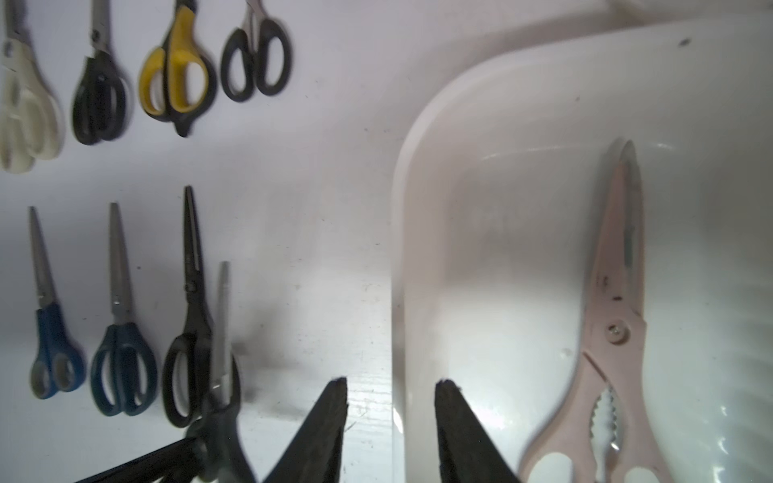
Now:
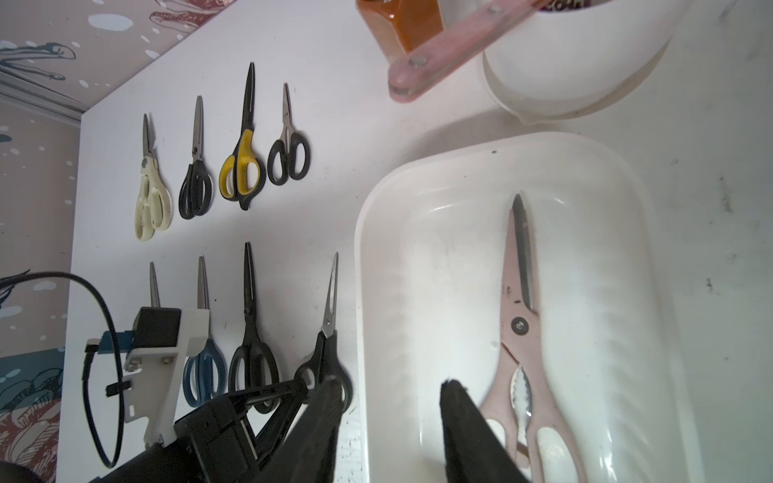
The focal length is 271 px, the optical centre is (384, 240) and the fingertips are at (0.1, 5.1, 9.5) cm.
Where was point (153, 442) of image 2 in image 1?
out of view
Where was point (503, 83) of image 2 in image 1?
out of view
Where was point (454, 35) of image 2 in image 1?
out of view
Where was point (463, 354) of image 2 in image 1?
[516, 364]
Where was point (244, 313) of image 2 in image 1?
[185, 290]
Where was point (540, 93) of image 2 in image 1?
out of view
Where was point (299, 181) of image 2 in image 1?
[273, 98]
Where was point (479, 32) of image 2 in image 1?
out of view
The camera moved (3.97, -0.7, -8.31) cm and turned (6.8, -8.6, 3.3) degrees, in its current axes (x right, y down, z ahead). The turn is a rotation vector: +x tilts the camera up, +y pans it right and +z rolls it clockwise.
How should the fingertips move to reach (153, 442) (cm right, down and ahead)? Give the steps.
Same point in image 1: out of view, so can't triangulate
Depth ≈ 15.8 cm
Right of the camera ≈ -13.5 cm
Down from the camera ≈ 11.0 cm
Offset = (right, down, depth) - fingertips = (-13.5, 11.0, 15.8) - (0.1, 5.1, 9.5) = (-13.6, 5.9, 6.3) cm
Between the fingers? no
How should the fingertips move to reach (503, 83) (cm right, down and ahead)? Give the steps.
Same point in image 1: out of view, so can't triangulate
Depth ≈ 20.4 cm
Right of the camera ≈ 8.9 cm
Down from the camera ≈ -11.0 cm
Offset = (right, down, depth) - fingertips = (8.9, -11.0, 20.4) - (0.1, 5.1, 9.5) = (8.8, -16.1, 10.9) cm
Between the fingers? no
